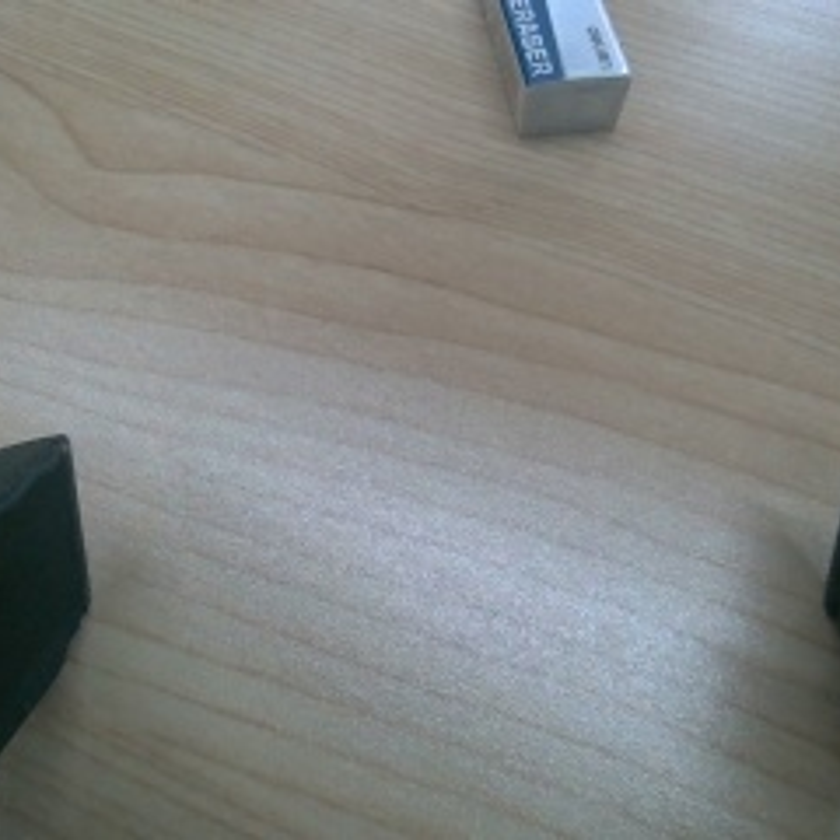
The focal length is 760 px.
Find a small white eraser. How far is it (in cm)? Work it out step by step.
Location: (554, 43)
Endpoints: (502, 69), (625, 60)
Span in the image = sqrt((625 - 502)^2 + (69 - 60)^2) = 123 px
True span ≈ 2.0 cm
Distance = focal length * true span / span in the image = 760 * 2.0 / 123 = 12.4 cm
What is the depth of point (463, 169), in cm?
12.9
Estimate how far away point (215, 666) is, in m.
0.094
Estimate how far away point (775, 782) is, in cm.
8.9
